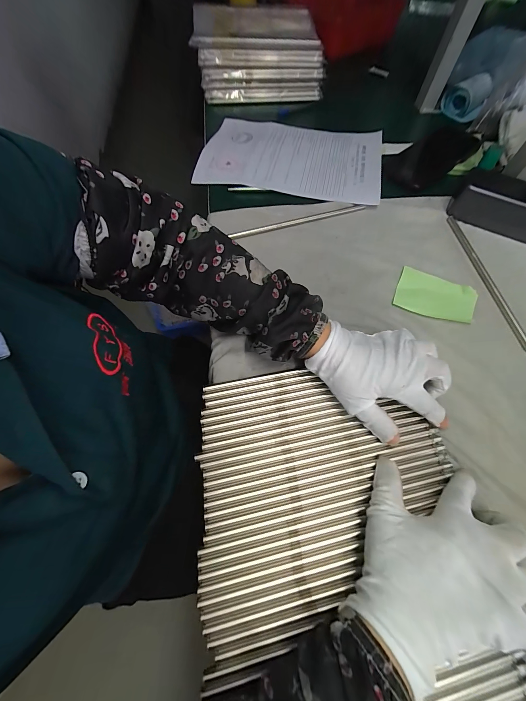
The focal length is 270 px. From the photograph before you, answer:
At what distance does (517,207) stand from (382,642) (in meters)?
0.517

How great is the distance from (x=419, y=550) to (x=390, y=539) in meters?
0.018

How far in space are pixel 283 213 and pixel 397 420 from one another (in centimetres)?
31.9

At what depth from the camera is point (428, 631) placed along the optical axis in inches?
6.63

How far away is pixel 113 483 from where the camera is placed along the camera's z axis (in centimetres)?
18.8

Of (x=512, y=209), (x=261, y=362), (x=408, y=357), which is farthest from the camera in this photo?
(x=512, y=209)

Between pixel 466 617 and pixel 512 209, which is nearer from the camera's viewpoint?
pixel 466 617

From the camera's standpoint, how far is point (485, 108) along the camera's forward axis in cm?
52.4

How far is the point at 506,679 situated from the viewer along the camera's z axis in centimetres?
19.4

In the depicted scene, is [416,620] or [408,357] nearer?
[416,620]

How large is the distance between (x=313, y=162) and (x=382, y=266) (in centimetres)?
22.8

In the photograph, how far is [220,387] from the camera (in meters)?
0.278

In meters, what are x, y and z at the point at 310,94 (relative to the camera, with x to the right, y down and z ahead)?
(0.103, -0.560, 0.599)

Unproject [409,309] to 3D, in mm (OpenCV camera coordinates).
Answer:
(181, -51, 339)

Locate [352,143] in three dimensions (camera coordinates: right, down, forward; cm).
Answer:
(16.3, -37.8, 50.1)

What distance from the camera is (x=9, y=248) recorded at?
15.2 cm

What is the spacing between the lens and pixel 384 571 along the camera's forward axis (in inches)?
7.29

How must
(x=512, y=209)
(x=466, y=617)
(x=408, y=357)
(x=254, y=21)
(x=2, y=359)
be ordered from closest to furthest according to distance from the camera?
(x=2, y=359), (x=466, y=617), (x=408, y=357), (x=512, y=209), (x=254, y=21)

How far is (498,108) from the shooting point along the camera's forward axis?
0.520 metres

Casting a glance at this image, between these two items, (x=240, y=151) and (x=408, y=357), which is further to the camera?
(x=240, y=151)

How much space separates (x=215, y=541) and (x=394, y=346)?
0.237 metres

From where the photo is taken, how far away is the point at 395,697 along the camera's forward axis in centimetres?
14.9

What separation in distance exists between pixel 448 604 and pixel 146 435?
0.254 meters
